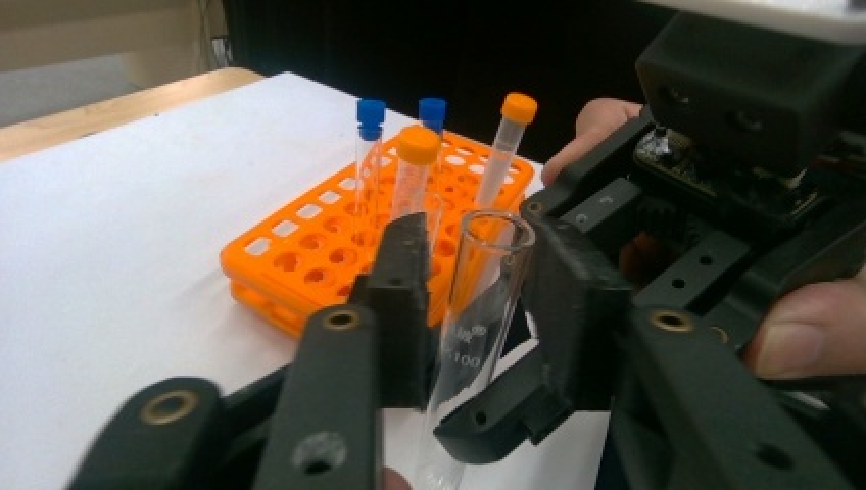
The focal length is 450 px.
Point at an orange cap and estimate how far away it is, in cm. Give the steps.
Pixel: (415, 137)
Opposite edges: (397, 144), (438, 144)
Size in pixels = 438 - 397 = 41 px
True size: about 2.0 cm
Distance from the camera = focal length * true size / size in pixels = 450 * 2.0 / 41 = 22.0 cm
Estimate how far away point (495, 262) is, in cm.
7.9
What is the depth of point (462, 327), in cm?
9.6
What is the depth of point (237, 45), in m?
1.349
